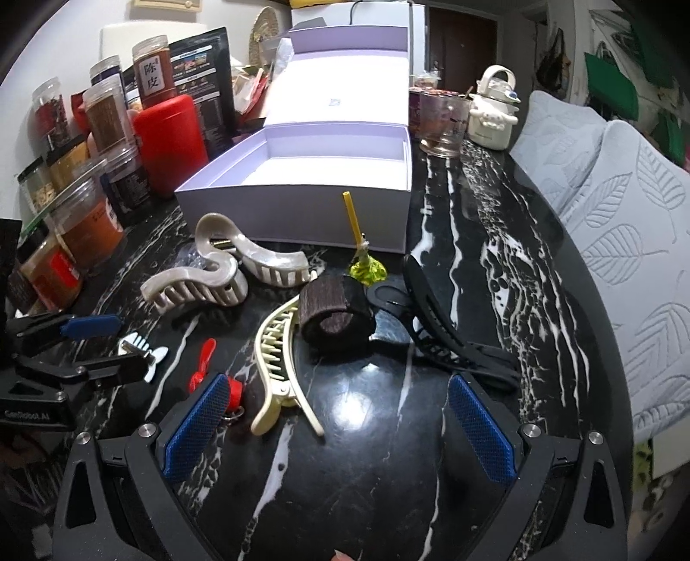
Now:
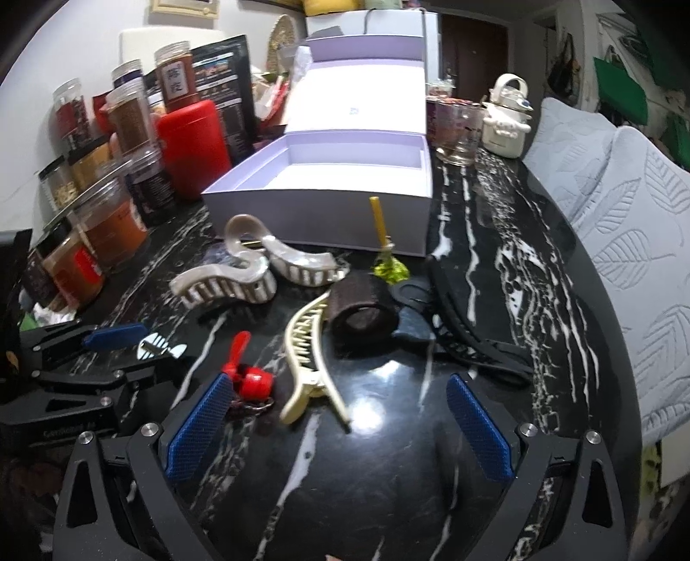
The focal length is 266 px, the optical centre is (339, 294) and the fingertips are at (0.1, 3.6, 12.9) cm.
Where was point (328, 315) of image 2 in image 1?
[299, 319]
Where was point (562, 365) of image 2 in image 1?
[551, 367]
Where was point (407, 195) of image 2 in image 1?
[386, 188]
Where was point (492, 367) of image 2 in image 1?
[476, 372]
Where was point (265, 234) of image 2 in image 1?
[236, 233]
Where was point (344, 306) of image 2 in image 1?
[315, 310]
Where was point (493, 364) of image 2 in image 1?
[476, 369]
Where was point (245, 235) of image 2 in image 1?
[216, 234]
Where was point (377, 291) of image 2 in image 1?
[350, 294]
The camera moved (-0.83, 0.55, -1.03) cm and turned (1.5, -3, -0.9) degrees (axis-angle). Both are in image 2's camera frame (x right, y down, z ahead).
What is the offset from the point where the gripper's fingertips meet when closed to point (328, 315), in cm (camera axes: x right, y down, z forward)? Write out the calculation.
In image 1: (299, 319)
Lens distortion: small
With the camera's turn undone = (299, 319) rotated by (-1.5, 3, 0.9) degrees = (313, 325)
Disparity in x = 313 − 328 = -15 px
Pixels from centre = 313 − 339 = -26 px
Depth = (focal length × move right − pixels from centre × move ahead) / disparity = (266 × (-0.83) − (-26) × (-1.03)) / (-15) = (-220.78 − 26.78) / (-15) = -247.56 / (-15) = 16.5 cm
Right of the camera = (x − centre x) × depth / focal length = (328 − 339) × 16.5 / 266 = -0.7 cm
Down from the camera = (y − centre y) × depth / focal length = (315 − 294) × 16.5 / 266 = 1.3 cm
From the fingertips = (right, down, depth) − fingertips = (-0.7, 1.3, 16.5) − (0.1, 3.6, 12.9) = (-0.8, -2.3, 3.6) cm
Would closing now pinch that exact spot? no
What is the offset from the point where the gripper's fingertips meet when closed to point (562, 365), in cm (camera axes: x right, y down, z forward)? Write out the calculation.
In image 1: (551, 367)
Lens distortion: significant, but it mostly cancels in the depth
With the camera's turn undone = (551, 367) rotated by (-1.5, 3, 0.9) degrees = (575, 382)
Disparity in y = 382 − 365 = 17 px
Pixels from centre = 382 − 294 = 88 px
Depth = (focal length × move down − pixels from centre × move ahead) / disparity = (266 × 0.55 − 88 × (-1.03)) / 17 = (146.3 − (-90.64)) / 17 = 236.94 / 17 = 13.9 cm
Right of the camera ≈ 16.4 cm
Down from the camera ≈ 5.2 cm
From the fingertips = (right, down, depth) − fingertips = (16.4, 5.2, 13.9) − (0.1, 3.6, 12.9) = (16.3, 1.6, 1.0) cm
Would closing now pinch that exact spot? no
